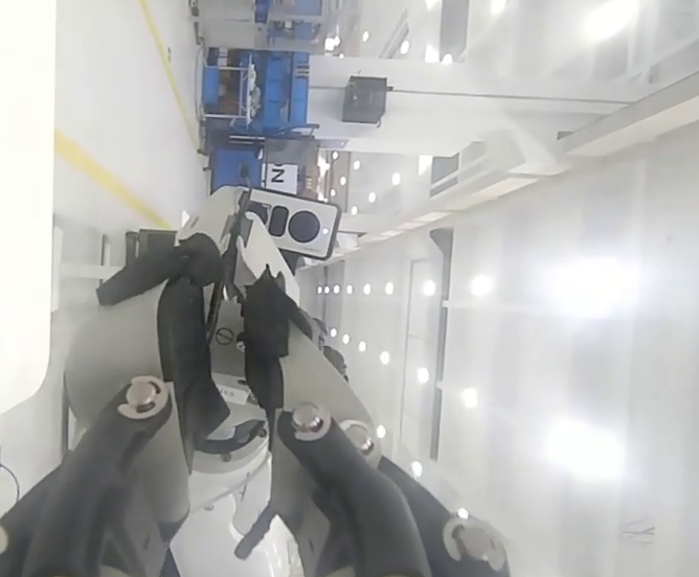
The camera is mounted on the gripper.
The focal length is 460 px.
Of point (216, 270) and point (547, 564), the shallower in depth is point (216, 270).
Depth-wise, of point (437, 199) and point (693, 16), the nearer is point (693, 16).
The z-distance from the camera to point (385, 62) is 5.76 m.
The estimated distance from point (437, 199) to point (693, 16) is 2.60 m.
